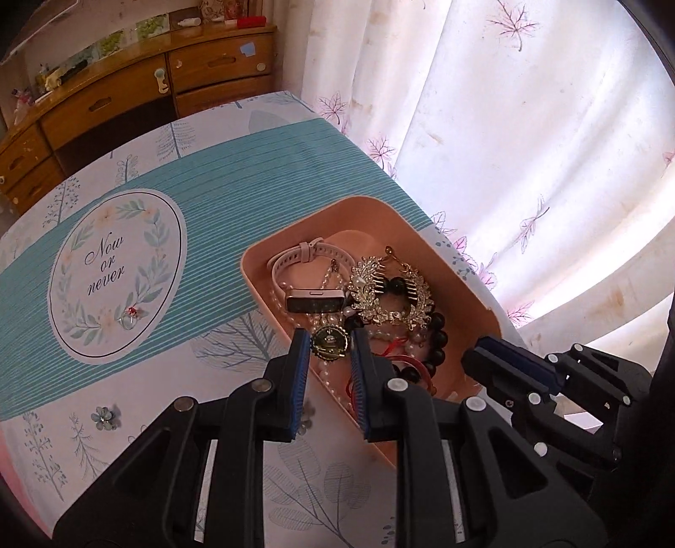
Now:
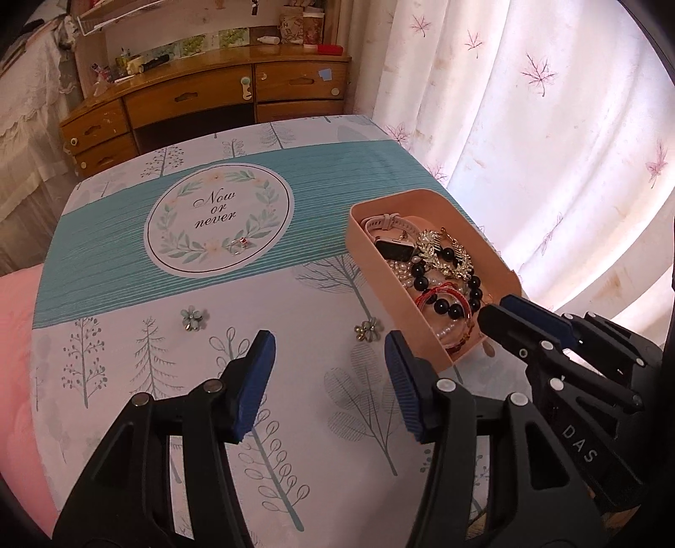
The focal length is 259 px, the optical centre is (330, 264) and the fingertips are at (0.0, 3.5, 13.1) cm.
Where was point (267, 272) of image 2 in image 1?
[165, 351]
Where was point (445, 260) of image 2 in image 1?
[394, 295]
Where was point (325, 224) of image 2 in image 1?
[225, 266]
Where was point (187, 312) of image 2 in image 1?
[97, 415]
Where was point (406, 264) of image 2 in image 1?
[337, 315]
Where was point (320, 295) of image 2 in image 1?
[227, 377]
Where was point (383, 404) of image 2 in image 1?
[326, 495]
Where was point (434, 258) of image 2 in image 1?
[375, 307]
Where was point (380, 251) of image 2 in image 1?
[293, 312]
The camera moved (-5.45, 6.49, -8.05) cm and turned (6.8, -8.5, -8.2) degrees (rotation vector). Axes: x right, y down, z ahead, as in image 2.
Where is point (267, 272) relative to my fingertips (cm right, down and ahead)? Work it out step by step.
Match in image 1: (165, 351)
Lens distortion: too large to triangulate
Depth by eye ~ 26.0 cm
Right of the camera ~ -6.5 cm
Down from the camera ~ 0.9 cm
Offset = (right, down, depth) - fingertips = (-6.5, 0.9, 26.0) - (0.0, 3.5, 13.1) = (-6.5, -2.6, 12.9) cm
Between the fingers? no
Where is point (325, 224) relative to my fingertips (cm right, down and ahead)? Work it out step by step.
Match in image 1: (225, 266)
Lens distortion: small
With the camera's turn undone = (225, 266) rotated by (-6.8, 8.5, 8.2) degrees = (266, 284)
Disparity in y = 284 - 224 = 60 px
Pixels from centre = 284 - 264 = 20 px
Depth = (focal length * move down - pixels from centre * move ahead) / disparity = (259 * 6.49 - 20 * (-8.05)) / 60 = (1680.91 - (-161)) / 60 = 1841.91 / 60 = 30.7 cm
Right of the camera = (x - centre x) * depth / focal length = (325 - 330) * 30.7 / 259 = -0.6 cm
Down from the camera = (y - centre y) * depth / focal length = (224 - 264) * 30.7 / 259 = -4.7 cm
Offset = (right, down, depth) - fingertips = (-0.6, -4.7, 30.7) - (0.0, 3.5, 13.1) = (-0.6, -8.2, 17.6) cm
Between the fingers? no
